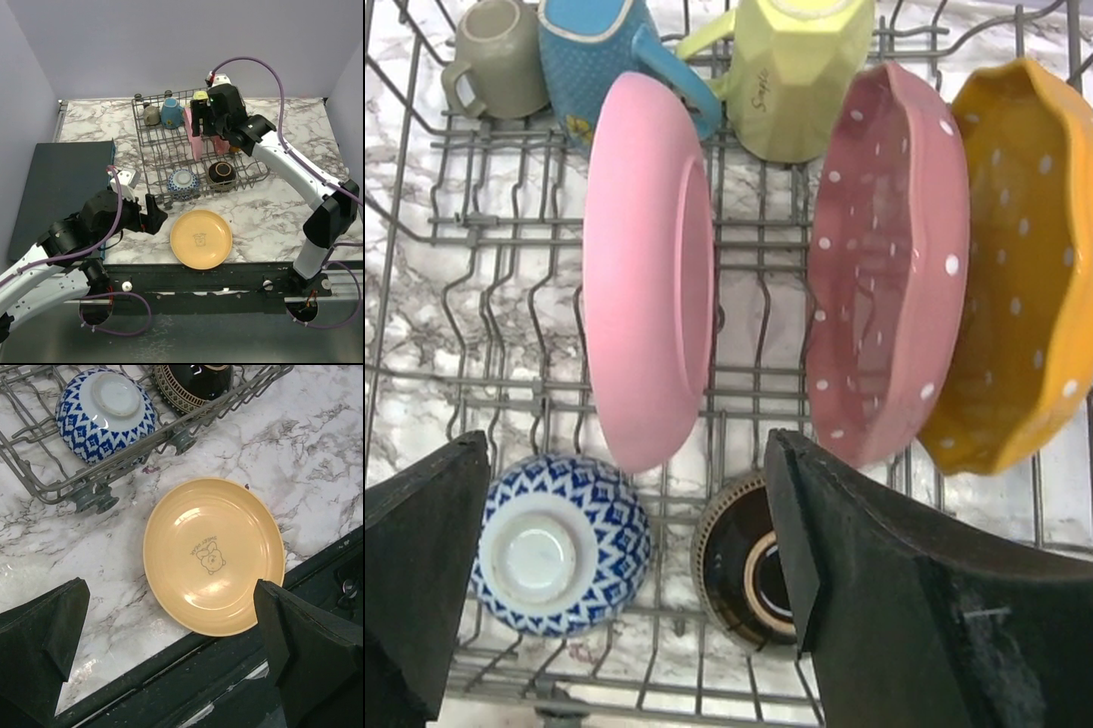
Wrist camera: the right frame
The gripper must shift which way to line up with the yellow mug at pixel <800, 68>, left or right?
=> right
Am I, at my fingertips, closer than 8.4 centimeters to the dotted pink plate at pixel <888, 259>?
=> Nope.
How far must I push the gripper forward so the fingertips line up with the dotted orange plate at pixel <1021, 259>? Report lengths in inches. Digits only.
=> 4.9
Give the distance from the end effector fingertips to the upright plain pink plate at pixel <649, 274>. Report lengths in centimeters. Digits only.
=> 9.4
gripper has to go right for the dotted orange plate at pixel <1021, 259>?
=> Yep.
